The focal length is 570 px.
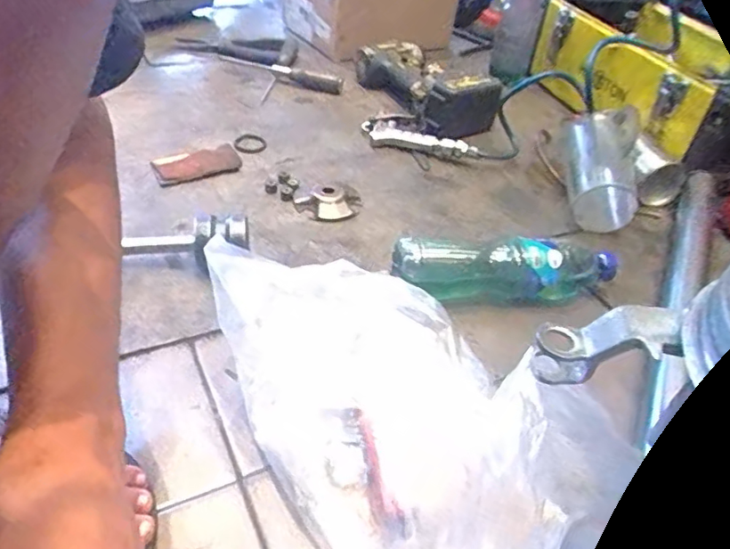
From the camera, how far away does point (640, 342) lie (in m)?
0.223

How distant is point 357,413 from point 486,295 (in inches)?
8.58

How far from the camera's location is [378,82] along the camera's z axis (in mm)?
935

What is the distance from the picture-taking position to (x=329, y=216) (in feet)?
2.174

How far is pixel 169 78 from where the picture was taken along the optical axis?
0.937 metres

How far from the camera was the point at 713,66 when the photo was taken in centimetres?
84.5

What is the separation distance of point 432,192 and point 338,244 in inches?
6.40

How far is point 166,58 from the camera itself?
97.9cm

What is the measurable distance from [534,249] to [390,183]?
0.239 meters

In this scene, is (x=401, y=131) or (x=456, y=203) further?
(x=401, y=131)

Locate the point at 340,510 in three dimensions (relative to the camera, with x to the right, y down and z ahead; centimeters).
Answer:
(-1.6, 15.8, 38.1)

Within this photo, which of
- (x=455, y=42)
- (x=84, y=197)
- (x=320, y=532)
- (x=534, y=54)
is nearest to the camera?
(x=84, y=197)

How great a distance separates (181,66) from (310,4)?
0.271 metres

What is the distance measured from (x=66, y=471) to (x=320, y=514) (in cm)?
21.1

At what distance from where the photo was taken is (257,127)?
0.832 metres

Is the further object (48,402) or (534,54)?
(534,54)

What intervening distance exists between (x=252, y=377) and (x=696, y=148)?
0.606 meters

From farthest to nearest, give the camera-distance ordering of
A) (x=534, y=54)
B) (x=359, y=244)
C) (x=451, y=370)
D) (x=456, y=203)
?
1. (x=534, y=54)
2. (x=456, y=203)
3. (x=359, y=244)
4. (x=451, y=370)

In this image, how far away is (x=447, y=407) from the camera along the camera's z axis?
0.411 m

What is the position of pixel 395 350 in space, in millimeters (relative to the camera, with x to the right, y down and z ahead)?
(24, 59, 442)

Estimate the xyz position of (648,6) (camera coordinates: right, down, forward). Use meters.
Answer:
(0.466, -0.440, 0.934)

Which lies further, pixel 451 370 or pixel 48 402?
pixel 451 370

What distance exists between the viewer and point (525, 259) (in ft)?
1.790
